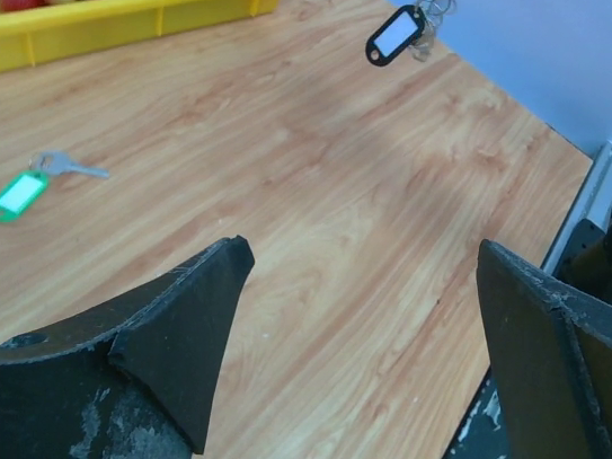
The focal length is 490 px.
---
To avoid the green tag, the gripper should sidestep right.
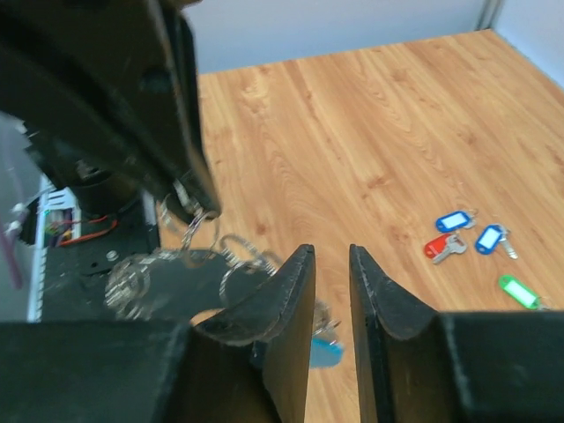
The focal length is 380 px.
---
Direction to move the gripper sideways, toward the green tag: right.
